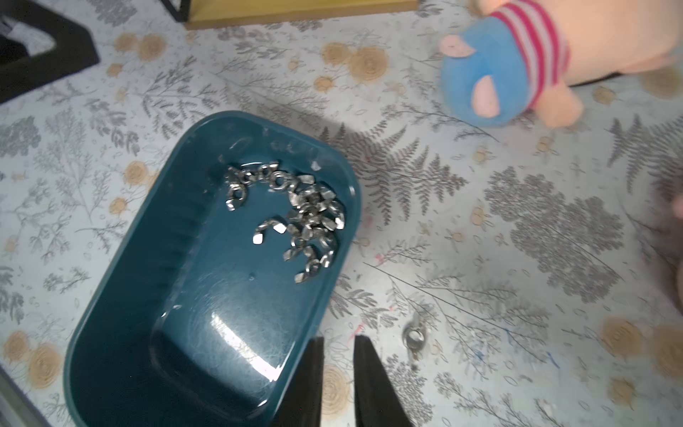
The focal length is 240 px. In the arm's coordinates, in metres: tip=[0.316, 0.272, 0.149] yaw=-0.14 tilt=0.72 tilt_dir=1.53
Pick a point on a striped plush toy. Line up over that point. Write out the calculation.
Striped plush toy: pixel (539, 46)
Where the gripper would land: (351, 310)
Gap right in the image ~ 0.146 m
Gap up in the image ~ 0.185 m
Image right, in the arm's axes = (cos(yaw), sin(yaw)) = (cos(-0.14), sin(-0.14)) = (0.990, -0.140)
Image up, in the arm's axes = (-sin(yaw), cos(yaw)) = (0.140, 0.990)
Move = gap right * image right + gap up * image up = 0.146 * (0.990, -0.140) + 0.185 * (0.140, 0.990) = (0.170, 0.163) m
Target = tip + move = (0.316, 0.272) + (0.170, 0.163) = (0.486, 0.435) m
Distance to move = sqrt(0.170**2 + 0.163**2) = 0.236 m
Lined up already (within 0.02 m)? 0.236 >= 0.02, so no
